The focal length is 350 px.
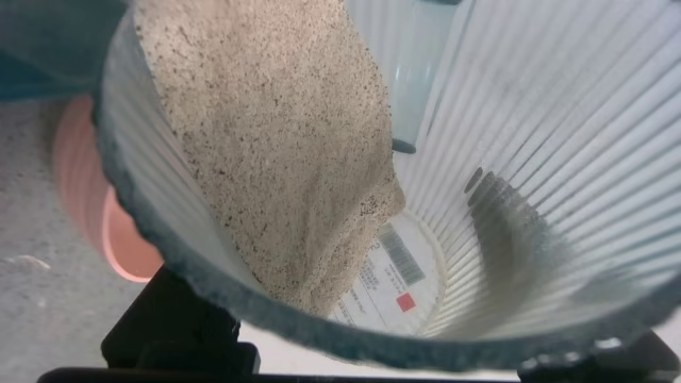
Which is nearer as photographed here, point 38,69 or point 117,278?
point 38,69

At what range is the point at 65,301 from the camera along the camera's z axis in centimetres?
25.0

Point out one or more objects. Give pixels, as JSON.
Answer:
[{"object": "cup", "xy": [532, 160]}]

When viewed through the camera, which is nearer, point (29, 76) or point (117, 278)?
point (29, 76)

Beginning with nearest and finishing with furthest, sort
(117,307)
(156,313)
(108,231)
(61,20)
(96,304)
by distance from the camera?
(156,313), (61,20), (108,231), (96,304), (117,307)

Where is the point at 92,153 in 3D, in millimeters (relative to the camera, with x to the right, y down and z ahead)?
(-103, -17, 144)

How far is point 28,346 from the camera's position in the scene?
23.9cm

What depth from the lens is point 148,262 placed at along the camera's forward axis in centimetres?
21.1

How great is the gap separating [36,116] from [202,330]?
169 millimetres

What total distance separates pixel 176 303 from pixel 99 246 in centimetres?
11.1

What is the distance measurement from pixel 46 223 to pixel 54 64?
0.16 m

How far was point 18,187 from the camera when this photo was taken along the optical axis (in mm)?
180

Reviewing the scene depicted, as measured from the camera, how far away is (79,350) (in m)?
0.29

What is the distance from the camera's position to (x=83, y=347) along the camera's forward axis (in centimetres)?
29.8

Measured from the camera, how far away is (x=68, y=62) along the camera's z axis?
3.72 inches

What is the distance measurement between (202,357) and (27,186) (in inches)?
7.24

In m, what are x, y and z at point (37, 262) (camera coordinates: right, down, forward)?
(-0.187, 0.042, 0.213)

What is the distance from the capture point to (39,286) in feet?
0.73
